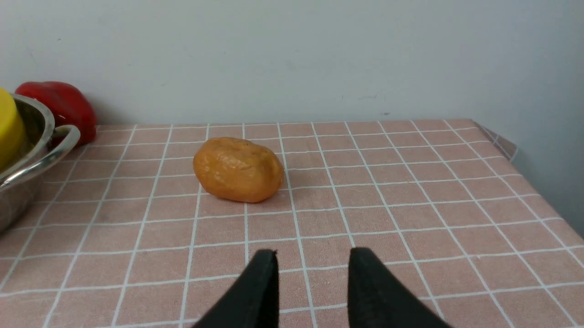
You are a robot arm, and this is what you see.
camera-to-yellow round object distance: 37.4 centimetres.
